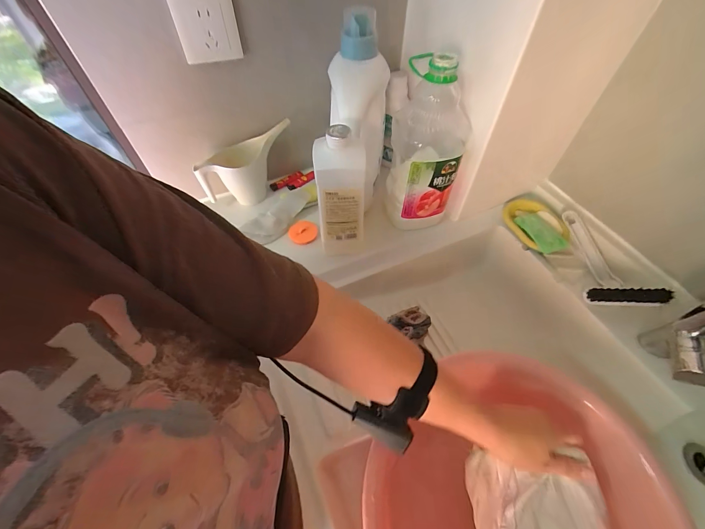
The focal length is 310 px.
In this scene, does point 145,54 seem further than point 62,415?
Yes

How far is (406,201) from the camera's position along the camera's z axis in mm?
573

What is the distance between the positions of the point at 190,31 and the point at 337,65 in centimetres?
22.5

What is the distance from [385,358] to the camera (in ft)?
1.030

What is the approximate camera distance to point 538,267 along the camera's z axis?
2.056 ft

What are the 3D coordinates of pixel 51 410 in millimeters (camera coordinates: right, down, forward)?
(-126, 61, 131)

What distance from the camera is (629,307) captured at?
531 mm

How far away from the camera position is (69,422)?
0.135 metres

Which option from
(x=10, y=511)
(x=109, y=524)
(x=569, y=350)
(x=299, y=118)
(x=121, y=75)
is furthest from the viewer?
(x=299, y=118)

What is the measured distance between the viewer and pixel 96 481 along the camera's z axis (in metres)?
0.139

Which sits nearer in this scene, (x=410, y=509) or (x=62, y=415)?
(x=62, y=415)

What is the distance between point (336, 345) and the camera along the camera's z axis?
0.314 metres

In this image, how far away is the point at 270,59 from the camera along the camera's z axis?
0.551m

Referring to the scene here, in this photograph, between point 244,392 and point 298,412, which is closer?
point 244,392

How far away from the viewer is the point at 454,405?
35.9 cm

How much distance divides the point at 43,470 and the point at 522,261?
70.7 cm

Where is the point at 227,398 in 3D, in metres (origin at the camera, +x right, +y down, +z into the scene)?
(-0.084, 0.090, 0.211)

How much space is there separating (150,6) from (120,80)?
0.144 m

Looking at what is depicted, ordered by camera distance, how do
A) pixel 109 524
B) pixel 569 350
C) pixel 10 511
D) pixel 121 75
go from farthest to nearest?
pixel 569 350
pixel 121 75
pixel 109 524
pixel 10 511

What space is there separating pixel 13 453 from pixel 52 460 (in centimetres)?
1.3

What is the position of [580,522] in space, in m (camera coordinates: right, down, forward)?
(0.260, 0.295, 0.359)

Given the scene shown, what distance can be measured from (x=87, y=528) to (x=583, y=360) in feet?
2.331

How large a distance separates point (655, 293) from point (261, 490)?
63.5 cm
